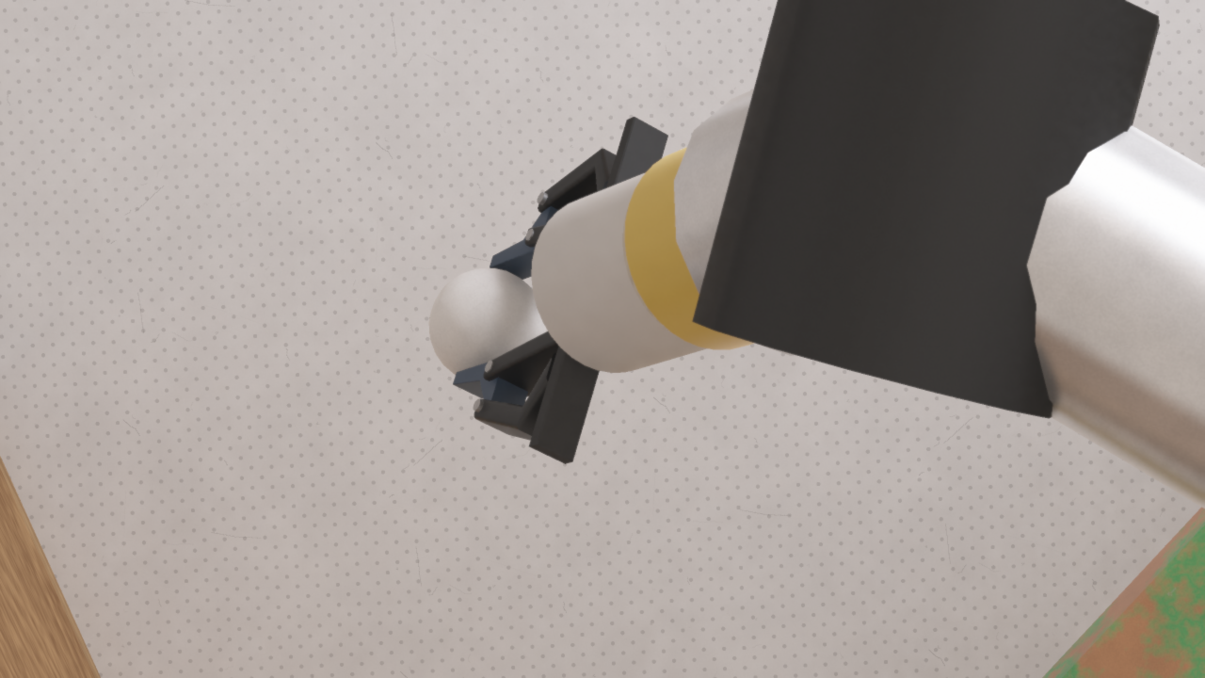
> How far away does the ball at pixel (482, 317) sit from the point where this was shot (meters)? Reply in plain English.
In camera coordinates, the ball at pixel (482, 317) has a depth of 1.01 m.
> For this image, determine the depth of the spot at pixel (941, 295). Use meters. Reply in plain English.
By my estimate, the spot at pixel (941, 295) is 0.76 m from the camera.
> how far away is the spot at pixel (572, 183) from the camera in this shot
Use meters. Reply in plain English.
The image puts the spot at pixel (572, 183) at a depth of 1.00 m.
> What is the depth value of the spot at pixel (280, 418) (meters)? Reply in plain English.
The depth at the spot at pixel (280, 418) is 1.94 m.
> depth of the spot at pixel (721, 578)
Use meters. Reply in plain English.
The depth at the spot at pixel (721, 578) is 1.94 m.
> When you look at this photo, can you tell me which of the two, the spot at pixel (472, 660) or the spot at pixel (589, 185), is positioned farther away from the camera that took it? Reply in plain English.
As for the spot at pixel (472, 660) and the spot at pixel (589, 185), the farther away is the spot at pixel (472, 660).
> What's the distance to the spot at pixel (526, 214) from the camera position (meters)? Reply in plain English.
The image puts the spot at pixel (526, 214) at a depth of 1.93 m.
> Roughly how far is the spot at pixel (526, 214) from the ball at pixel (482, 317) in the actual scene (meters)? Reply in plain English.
distance from the spot at pixel (526, 214) to the ball at pixel (482, 317) is roughly 0.93 m
